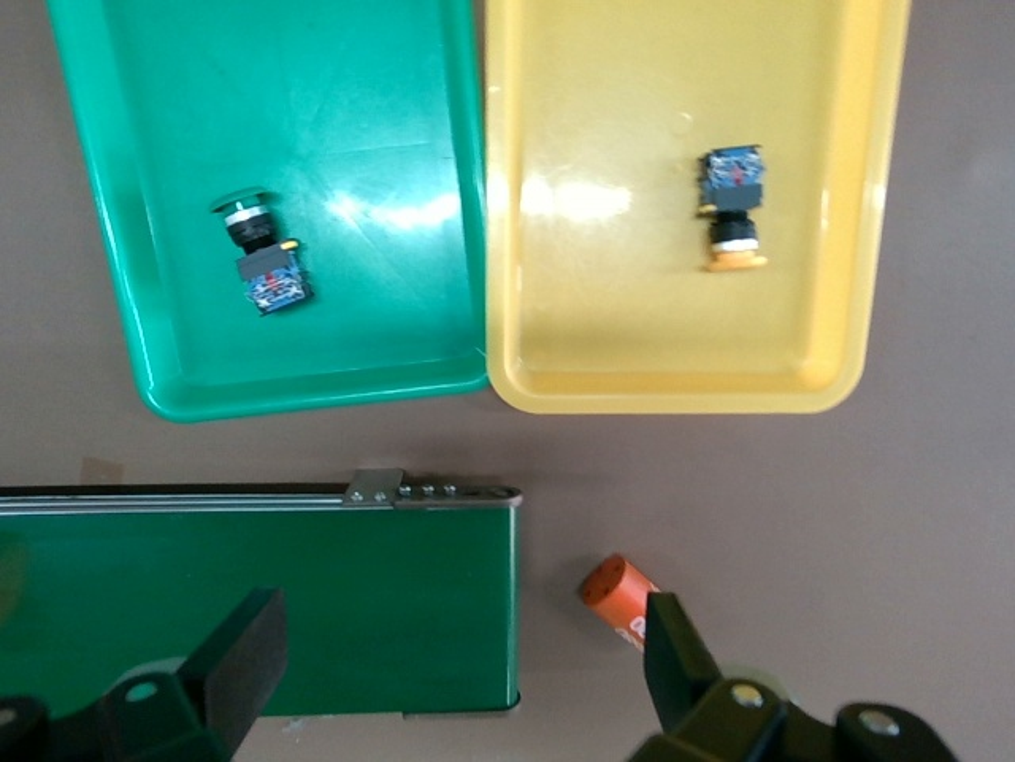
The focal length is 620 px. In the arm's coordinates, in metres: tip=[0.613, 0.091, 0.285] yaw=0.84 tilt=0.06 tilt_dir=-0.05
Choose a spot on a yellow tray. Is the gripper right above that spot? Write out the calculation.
Yellow tray: pixel (635, 318)
Where the gripper would land: (477, 401)
Offset right in the image: about 0.114 m
Offset up in the image: about 0.058 m
Image right, in the arm's axes = (cos(yaw), sin(yaw)) = (cos(0.84), sin(0.84)) = (0.667, 0.745)
Image up, in the arm's axes = (-sin(yaw), cos(yaw)) = (-0.745, 0.667)
Move = offset right * image right + offset up * image up = 0.114 * (0.667, 0.745) + 0.058 * (-0.745, 0.667) = (0.033, 0.124) m
Goal = tip + move = (0.613, 0.091) + (0.033, 0.124) = (0.646, 0.215) m
Length of the move = sqrt(0.033^2 + 0.124^2) = 0.128 m
Lined up (within 0.02 m)? 0.128 >= 0.02, so no
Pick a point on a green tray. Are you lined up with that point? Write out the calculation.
Green tray: pixel (192, 129)
Where the gripper would land: (477, 401)
Offset right in the image: about -0.185 m
Offset up in the image: about 0.189 m
Image right, in the arm's axes = (cos(yaw), sin(yaw)) = (cos(0.84), sin(0.84)) = (0.667, 0.745)
Image up, in the arm's axes = (-sin(yaw), cos(yaw)) = (-0.745, 0.667)
Move = offset right * image right + offset up * image up = -0.185 * (0.667, 0.745) + 0.189 * (-0.745, 0.667) = (-0.264, -0.012) m
Goal = tip + move = (0.613, 0.091) + (-0.264, -0.012) = (0.349, 0.079) m
Length of the move = sqrt((-0.264)^2 + (-0.012)^2) = 0.264 m
Lined up (within 0.02 m)? 0.264 >= 0.02, so no
